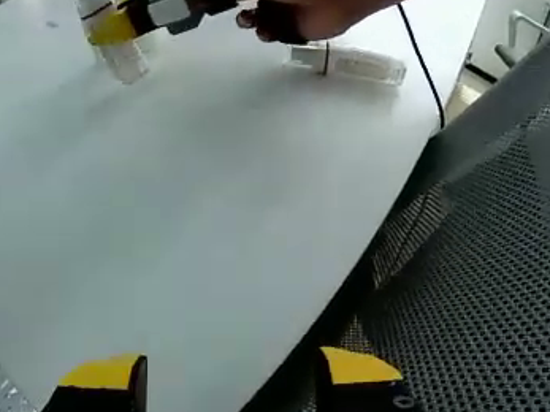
viewer distance to point (83, 325) (centimetres) = 15
point (27, 11) behind point (503, 232) (depth) (centimetres) = 34
range point (216, 260) to point (203, 92) (centimetres) = 17
point (503, 232) ↔ point (27, 11) distance (centimetres) = 87
depth reading for point (278, 347) (centimetres) = 16
range to point (216, 260) (centimetres) = 19
measured depth of point (106, 51) (centimetres) = 25
